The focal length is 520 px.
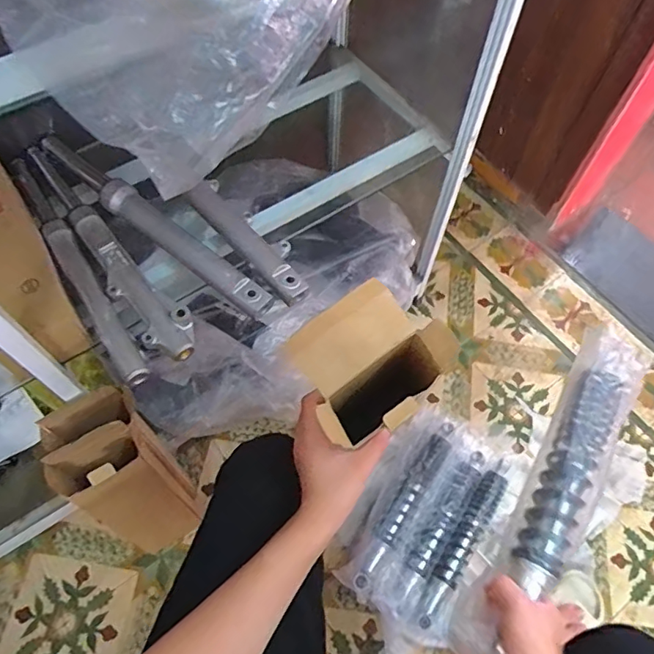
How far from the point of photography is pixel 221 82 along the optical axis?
17.16 inches

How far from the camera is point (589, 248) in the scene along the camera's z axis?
1368mm

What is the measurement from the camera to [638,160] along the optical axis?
1.61m

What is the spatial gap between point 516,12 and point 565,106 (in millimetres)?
496

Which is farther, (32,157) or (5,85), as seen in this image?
(32,157)

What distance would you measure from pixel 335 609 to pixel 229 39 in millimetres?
947

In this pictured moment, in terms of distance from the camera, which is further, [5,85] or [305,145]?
[305,145]

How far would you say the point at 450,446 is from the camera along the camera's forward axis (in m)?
1.04

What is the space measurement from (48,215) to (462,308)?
3.022 feet

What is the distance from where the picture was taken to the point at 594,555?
1022 mm

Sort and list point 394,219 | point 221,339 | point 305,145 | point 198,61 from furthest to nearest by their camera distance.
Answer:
point 305,145 > point 394,219 > point 221,339 > point 198,61

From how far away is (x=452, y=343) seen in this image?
47.9cm

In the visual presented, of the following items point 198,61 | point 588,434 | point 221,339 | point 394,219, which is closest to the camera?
point 198,61

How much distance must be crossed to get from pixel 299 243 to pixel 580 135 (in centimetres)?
65.5

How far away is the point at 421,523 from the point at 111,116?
2.853 feet

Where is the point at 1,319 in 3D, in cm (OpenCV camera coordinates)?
(-35.5, -0.8, 56.7)

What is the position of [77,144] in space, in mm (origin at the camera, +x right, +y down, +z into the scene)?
(-411, -301, 858)

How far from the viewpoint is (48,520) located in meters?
0.97

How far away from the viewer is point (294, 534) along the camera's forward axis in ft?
1.61

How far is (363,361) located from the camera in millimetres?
491

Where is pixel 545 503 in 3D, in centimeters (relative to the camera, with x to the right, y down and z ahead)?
(22.9, 18.5, 54.6)

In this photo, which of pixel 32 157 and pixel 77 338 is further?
pixel 32 157

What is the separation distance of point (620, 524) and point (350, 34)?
1112 mm
